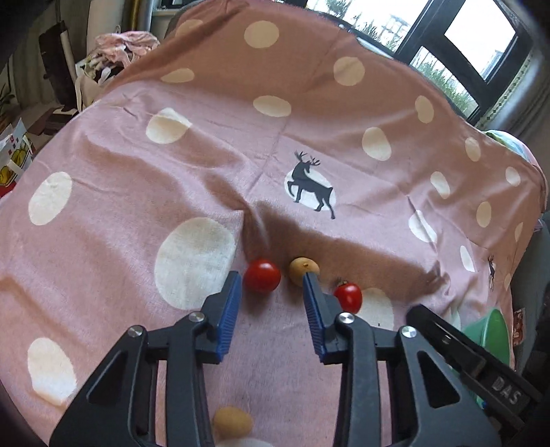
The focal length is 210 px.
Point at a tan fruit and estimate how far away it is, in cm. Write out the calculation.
Location: (300, 266)
Opposite edges: (290, 278), (314, 261)
Apparent size = √((314 - 290)² + (278 - 261)²) = 29 px
Physical size ≈ 2.4 cm
Depth = focal length · physical size / apparent size = 210 · 2.4 / 29 = 17.4 cm
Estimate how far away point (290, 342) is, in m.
0.152
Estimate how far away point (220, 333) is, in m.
0.071
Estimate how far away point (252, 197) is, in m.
0.170
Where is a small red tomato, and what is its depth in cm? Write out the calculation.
Location: (262, 275)
Opposite edges: (247, 269), (277, 285)
Apparent size = √((277 - 247)² + (285 - 269)²) = 34 px
Physical size ≈ 2.7 cm
Depth = focal length · physical size / apparent size = 210 · 2.7 / 34 = 16.7 cm
